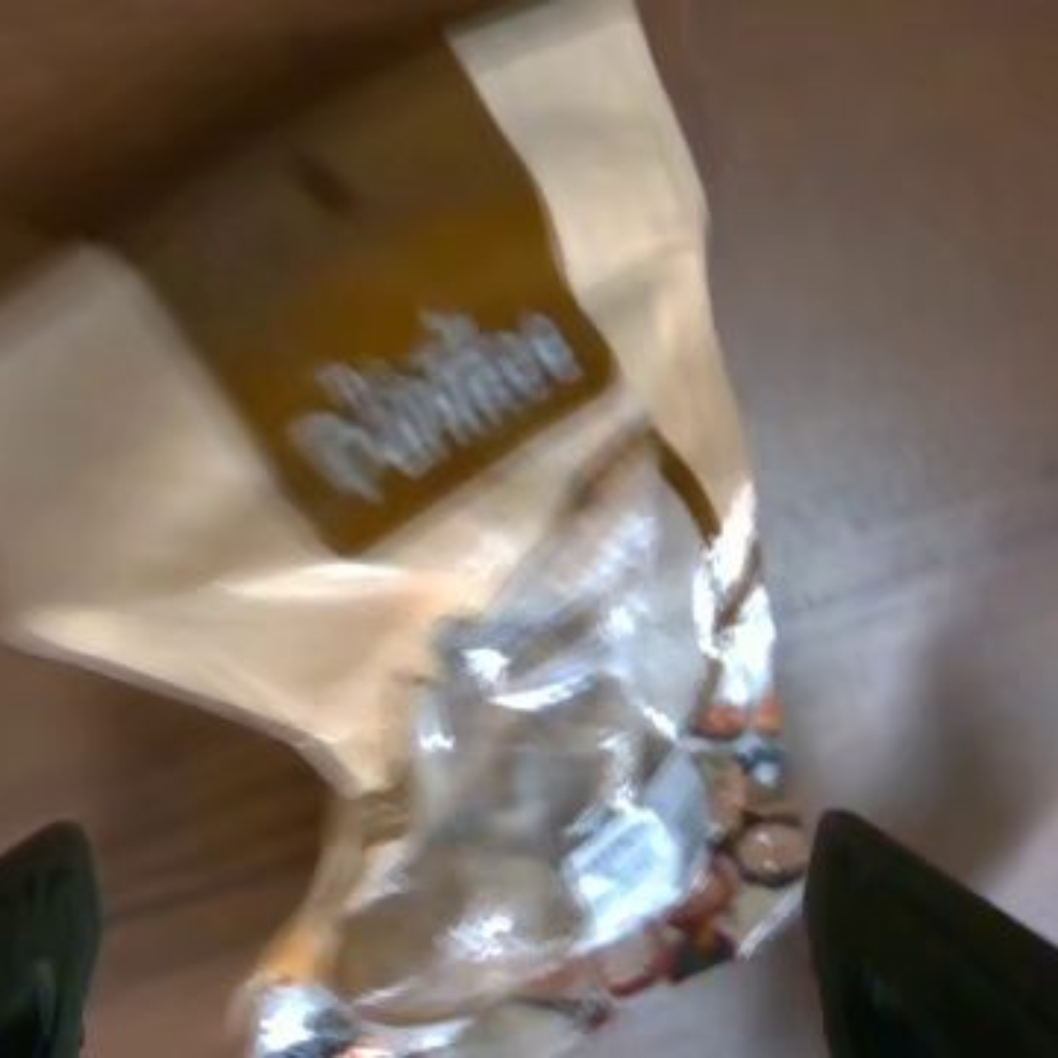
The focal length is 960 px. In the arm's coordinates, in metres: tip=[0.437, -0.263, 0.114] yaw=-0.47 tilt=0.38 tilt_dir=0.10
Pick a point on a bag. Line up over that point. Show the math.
Bag: at (395, 442)
Spot straight below the gripper: (311, 617)
Gap right in the picture ≈ 0.015 m
Gap up in the picture ≈ 0.030 m
Picture right, in the arm's axes = (cos(yaw), sin(yaw)) = (cos(-0.47), sin(-0.47)) = (0.892, -0.453)
Picture up, in the arm's axes = (-sin(yaw), cos(yaw)) = (0.453, 0.892)
Move = gap right * picture right + gap up * picture up = 0.015 * (0.892, -0.453) + 0.030 * (0.453, 0.892) = (0.027, 0.020) m
New position = tip + move = (0.437, -0.263) + (0.027, 0.020) = (0.464, -0.243) m
Length of the move = sqrt(0.027^2 + 0.020^2) = 0.034 m
Lined up before moving (within 0.02 m)? 0.034 >= 0.02, so no
